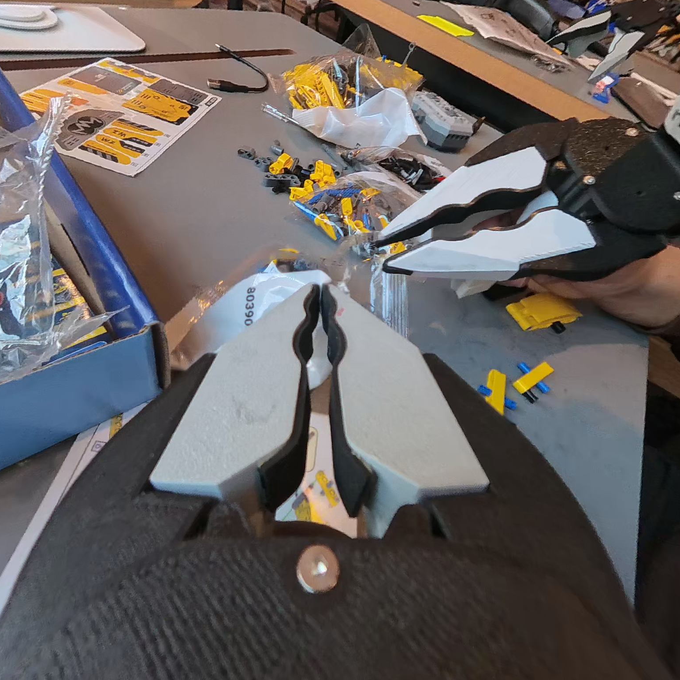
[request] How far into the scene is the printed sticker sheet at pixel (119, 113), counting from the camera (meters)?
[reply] 0.299
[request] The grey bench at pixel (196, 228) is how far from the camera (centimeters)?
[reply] 24.6
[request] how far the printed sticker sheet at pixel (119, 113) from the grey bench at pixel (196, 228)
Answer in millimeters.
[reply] 167
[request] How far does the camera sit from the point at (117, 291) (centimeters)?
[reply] 14.2
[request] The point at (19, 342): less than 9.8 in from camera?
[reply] yes
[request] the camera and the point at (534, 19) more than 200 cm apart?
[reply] no
